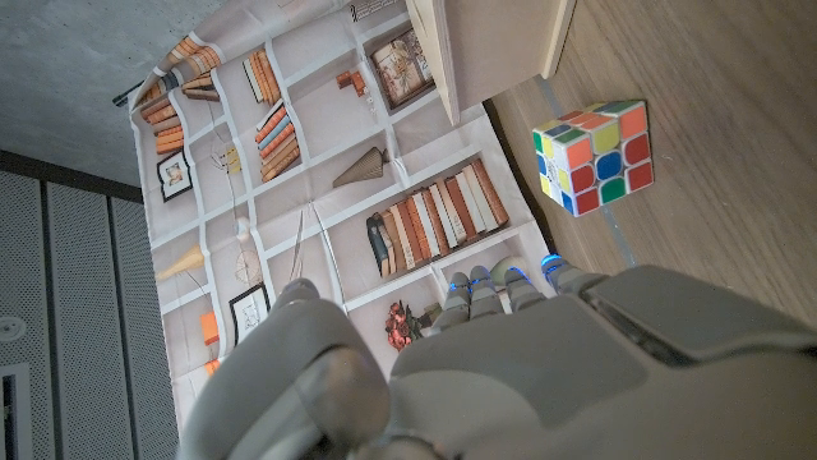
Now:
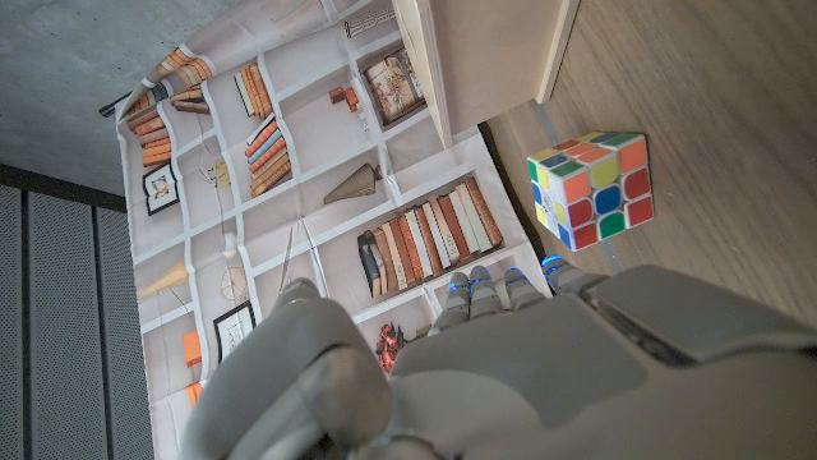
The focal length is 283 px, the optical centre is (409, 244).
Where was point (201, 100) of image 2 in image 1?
[211, 87]
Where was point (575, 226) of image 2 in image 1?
[577, 192]
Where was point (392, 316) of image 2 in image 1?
[401, 294]
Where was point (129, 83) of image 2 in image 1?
[140, 73]
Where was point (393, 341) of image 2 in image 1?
[402, 319]
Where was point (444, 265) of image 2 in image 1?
[451, 244]
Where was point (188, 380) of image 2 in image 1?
[207, 357]
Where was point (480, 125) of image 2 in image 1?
[485, 103]
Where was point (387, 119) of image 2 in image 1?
[394, 102]
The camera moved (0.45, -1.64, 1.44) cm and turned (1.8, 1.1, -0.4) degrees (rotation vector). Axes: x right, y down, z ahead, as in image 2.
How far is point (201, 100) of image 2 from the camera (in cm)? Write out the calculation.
Same point in image 1: (211, 87)
Lens distortion: small, but non-square pixels can throw off triangulation
Depth by eye ≈ 69.4 cm
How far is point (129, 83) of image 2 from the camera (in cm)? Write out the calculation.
Same point in image 1: (140, 73)
Lens distortion: small, but non-square pixels can throw off triangulation
Depth by eye ≈ 91.4 cm
